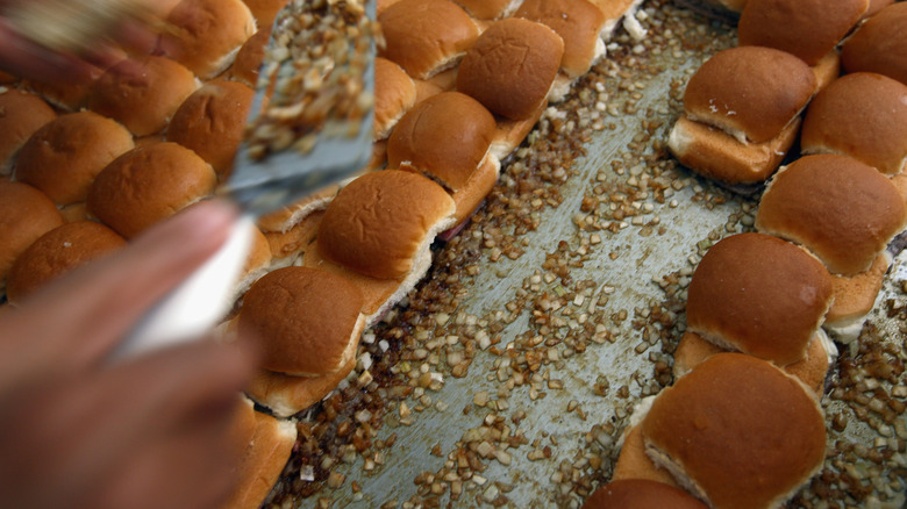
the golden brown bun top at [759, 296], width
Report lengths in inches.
2.2 inches
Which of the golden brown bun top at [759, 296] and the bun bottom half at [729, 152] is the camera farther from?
the bun bottom half
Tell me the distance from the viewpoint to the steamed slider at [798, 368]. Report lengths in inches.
12.4 inches
